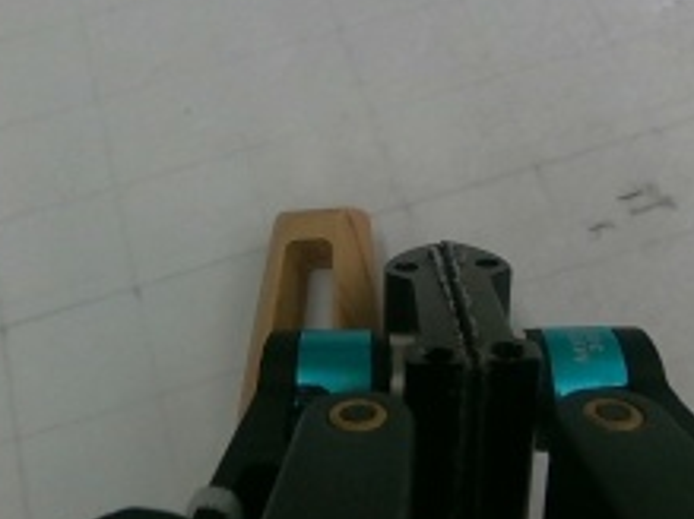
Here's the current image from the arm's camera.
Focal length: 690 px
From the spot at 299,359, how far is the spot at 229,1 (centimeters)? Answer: 9.0
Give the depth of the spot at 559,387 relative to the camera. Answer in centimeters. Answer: 7.2
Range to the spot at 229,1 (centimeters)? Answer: 13.9
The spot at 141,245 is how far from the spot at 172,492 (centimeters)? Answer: 4.3
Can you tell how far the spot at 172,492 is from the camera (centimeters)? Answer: 10.7
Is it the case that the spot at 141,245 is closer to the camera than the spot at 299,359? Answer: No
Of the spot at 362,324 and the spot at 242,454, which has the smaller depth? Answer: spot at 242,454
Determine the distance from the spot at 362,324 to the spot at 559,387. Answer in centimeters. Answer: 3.0
